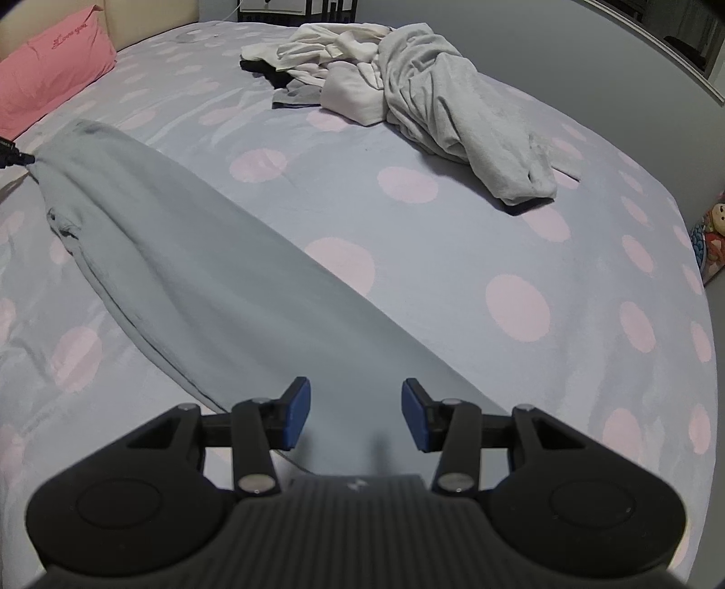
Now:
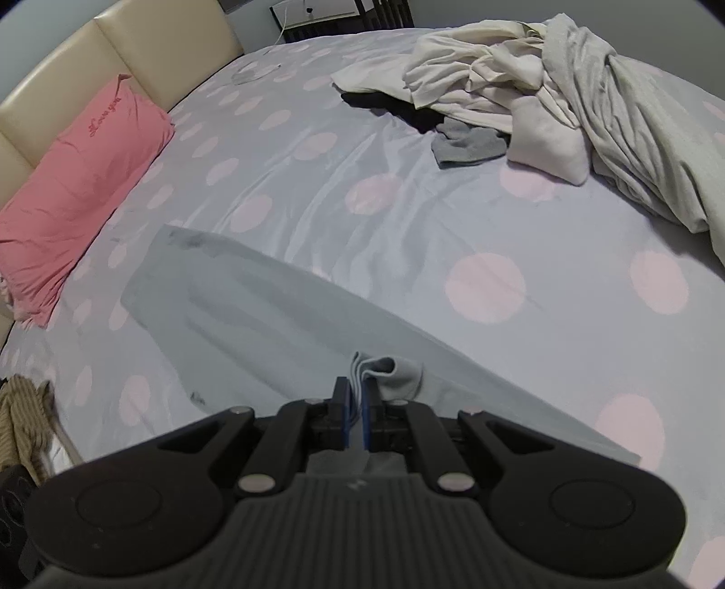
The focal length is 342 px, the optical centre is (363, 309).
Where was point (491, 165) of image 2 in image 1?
[307, 109]
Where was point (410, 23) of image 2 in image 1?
hidden
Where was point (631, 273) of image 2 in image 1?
[380, 175]
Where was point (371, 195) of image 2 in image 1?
[218, 116]
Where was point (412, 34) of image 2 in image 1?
hidden
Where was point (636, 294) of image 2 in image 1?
[378, 185]
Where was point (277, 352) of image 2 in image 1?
[113, 192]
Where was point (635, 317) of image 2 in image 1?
[369, 196]
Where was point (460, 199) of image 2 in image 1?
[272, 123]
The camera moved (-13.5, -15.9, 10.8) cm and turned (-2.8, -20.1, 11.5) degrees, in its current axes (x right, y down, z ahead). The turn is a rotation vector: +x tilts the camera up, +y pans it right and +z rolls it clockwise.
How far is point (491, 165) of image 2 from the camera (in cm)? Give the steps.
In image 1: (307, 109)
Lens distortion: too large to triangulate
Estimated depth ≈ 35.1 cm
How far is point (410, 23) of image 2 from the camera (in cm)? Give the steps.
In image 1: hidden, so can't triangulate
Estimated depth ≈ 106.9 cm
